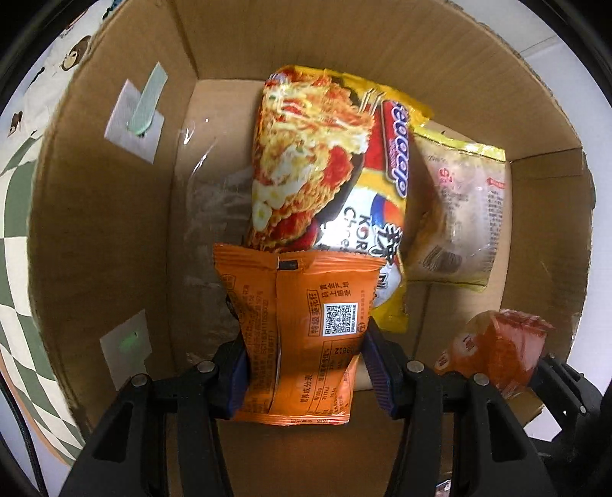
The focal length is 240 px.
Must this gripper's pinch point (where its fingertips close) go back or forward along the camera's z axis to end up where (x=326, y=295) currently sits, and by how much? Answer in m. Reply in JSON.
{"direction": "back", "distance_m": 0.039}

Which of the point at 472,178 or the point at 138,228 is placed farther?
the point at 472,178

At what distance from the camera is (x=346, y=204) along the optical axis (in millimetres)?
110

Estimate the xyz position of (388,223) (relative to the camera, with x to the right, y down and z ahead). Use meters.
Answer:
(0.041, -0.019, 0.116)

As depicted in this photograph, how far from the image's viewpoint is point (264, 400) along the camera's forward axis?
0.315 feet

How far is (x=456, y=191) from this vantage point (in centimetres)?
12.6

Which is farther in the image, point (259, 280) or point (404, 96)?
point (404, 96)

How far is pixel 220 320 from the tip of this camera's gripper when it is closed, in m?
0.060

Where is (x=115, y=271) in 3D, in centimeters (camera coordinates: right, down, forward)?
(-8.8, 0.6, 8.0)

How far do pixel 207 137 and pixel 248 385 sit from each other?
14.6 cm

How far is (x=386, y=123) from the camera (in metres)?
0.112

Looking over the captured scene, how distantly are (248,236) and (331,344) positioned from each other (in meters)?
0.065

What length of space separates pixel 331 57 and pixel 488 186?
136 mm

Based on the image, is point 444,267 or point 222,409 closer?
point 222,409

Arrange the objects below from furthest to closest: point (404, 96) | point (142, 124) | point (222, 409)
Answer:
point (404, 96) → point (142, 124) → point (222, 409)

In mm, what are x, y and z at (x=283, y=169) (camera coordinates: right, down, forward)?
(-12, -43, 106)

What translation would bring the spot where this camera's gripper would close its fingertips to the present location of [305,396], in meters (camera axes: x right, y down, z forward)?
(-0.001, 0.031, -0.031)

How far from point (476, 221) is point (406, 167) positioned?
6.3 cm

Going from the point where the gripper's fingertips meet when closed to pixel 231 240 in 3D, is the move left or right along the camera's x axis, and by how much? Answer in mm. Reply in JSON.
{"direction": "left", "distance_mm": 47}

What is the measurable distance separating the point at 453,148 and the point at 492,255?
8.0 cm

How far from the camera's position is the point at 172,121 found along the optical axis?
0.347 feet

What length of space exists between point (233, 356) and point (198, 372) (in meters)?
0.016

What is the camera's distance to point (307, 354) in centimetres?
9.3

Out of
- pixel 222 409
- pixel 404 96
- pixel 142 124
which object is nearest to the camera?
pixel 222 409

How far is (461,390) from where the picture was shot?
60 millimetres

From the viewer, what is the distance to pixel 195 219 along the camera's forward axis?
0.135 metres

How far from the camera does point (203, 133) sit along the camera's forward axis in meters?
0.128
